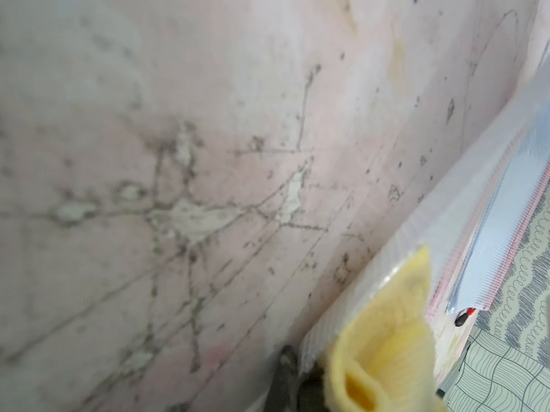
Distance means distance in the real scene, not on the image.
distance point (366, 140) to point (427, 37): 41 millimetres
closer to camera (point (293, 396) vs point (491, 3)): Point (293, 396)
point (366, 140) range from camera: 84 millimetres
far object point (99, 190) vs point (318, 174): Point (318, 174)
